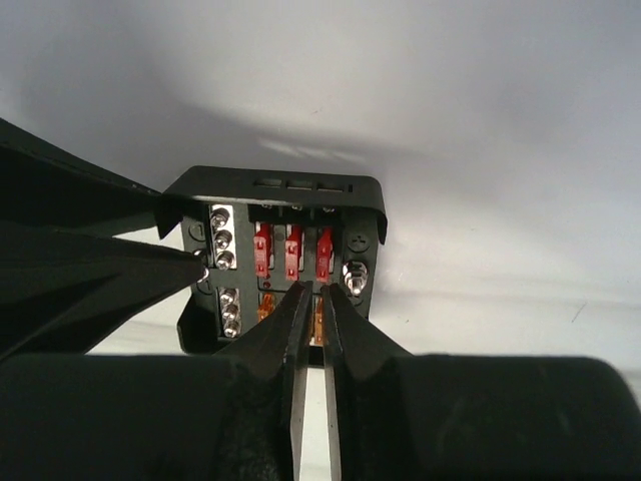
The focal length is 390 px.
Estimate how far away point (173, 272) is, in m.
0.146
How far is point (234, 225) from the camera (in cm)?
15.6
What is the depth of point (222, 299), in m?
0.176
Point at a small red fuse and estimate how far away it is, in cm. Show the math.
Pixel: (263, 235)
Endpoints: (262, 223), (262, 277)
Apparent size = 277 - 223 = 54 px
True size ≈ 2.3 cm
Distance from the camera = focal length · true size / apparent size = 390 · 2.3 / 54 = 16.6 cm
